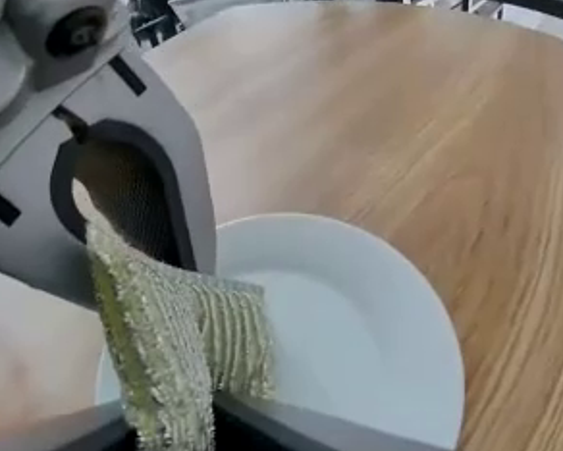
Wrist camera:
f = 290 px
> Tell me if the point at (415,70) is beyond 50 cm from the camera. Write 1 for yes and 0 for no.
0
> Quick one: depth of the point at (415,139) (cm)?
I'd estimate 23.8 cm.
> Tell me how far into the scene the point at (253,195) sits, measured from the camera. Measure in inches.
The point at (253,195) sits about 9.2 in away.
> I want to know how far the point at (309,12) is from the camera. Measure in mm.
500 mm from the camera.
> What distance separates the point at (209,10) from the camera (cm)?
Looks like 136.5 cm.
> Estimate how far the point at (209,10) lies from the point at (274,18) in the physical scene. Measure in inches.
About 47.1 in, straight-line.
